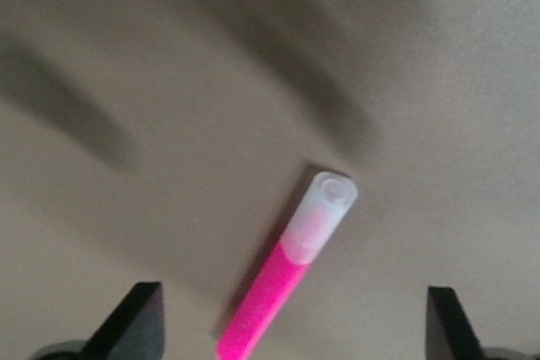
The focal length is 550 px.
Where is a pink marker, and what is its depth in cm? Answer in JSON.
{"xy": [332, 193], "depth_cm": 18.1}
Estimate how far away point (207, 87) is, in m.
0.16
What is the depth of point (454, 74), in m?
0.16
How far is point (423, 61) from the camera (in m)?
0.15
